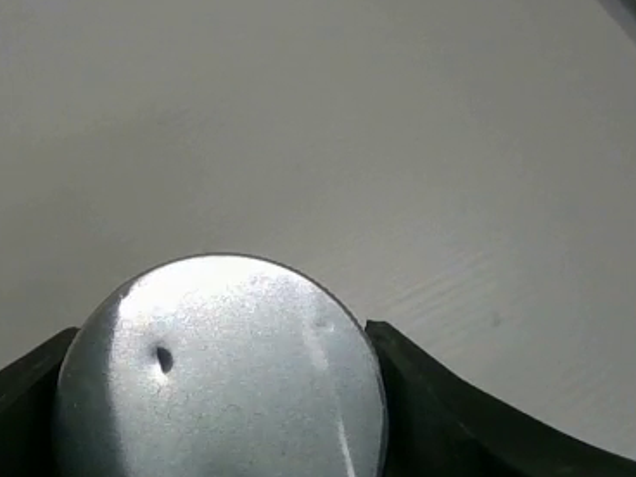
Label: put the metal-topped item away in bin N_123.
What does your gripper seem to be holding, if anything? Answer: It seems to be holding an object with a round, silver metallic top between its dark fingers.
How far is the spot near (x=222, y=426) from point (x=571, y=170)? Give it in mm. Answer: 274mm.
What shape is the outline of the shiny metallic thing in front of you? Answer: Its visible outline is rounded, like part of a circle.
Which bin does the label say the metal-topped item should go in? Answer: The label says it should go in bin N_123.
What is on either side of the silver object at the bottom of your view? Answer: Your dark gripper fingers
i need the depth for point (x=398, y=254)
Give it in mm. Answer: 320mm.
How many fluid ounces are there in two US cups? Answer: 16 fluid ounces
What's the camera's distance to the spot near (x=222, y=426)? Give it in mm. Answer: 106mm.
